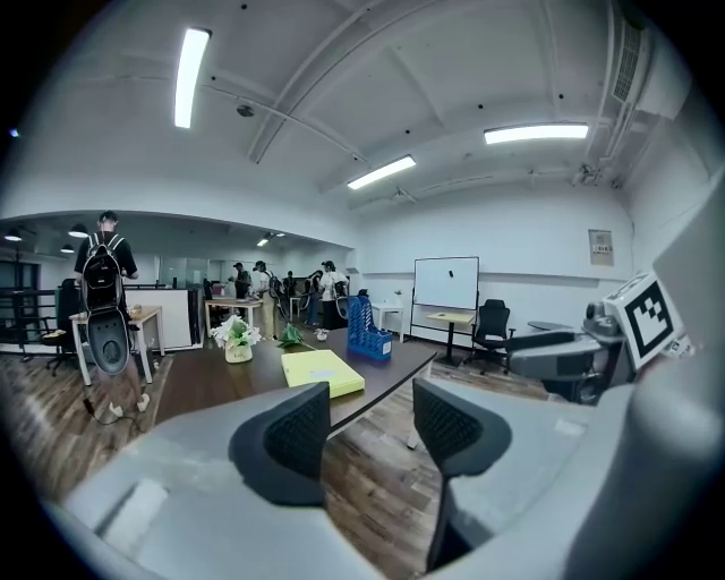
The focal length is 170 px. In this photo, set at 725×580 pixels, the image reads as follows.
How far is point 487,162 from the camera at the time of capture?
6.503ft

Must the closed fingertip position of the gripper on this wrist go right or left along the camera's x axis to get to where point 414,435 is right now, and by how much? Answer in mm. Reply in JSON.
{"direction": "right", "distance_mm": 307}

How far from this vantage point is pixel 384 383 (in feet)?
1.962

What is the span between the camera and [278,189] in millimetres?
2749

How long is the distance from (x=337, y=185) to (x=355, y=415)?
3.731 m

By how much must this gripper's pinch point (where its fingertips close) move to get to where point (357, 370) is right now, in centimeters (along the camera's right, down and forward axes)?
(-5.5, 26.8, 58.3)

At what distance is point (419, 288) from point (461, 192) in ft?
6.696

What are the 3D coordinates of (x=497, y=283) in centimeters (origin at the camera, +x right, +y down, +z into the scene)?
(219.7, -20.6, 249.9)

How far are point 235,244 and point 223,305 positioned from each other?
3.284 meters

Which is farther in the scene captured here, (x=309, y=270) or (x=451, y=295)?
(x=309, y=270)

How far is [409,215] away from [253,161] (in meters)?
3.281

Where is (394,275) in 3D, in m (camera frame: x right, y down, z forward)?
(0.596, -0.451, 3.807)

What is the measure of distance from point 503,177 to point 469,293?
2.111 m

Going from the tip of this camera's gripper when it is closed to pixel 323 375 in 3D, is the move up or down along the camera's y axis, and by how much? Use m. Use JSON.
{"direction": "down", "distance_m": 0.225}

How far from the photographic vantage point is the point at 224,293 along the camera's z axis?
390.8 cm

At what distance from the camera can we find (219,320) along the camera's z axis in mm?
3422

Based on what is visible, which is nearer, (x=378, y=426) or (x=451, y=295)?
(x=378, y=426)

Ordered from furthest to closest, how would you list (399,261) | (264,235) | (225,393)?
(264,235) → (399,261) → (225,393)

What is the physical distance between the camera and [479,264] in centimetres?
262.6

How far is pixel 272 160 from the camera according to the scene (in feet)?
7.946

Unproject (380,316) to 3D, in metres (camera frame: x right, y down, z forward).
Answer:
(0.214, 0.382, 3.096)

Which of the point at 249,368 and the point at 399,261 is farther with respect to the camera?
the point at 399,261

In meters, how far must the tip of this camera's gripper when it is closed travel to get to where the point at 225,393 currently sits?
0.620

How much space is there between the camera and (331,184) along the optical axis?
316.0 cm

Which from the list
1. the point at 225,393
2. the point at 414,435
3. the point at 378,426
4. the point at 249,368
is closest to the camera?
the point at 225,393

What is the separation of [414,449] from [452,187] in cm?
378.1

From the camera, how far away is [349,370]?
23.73 inches
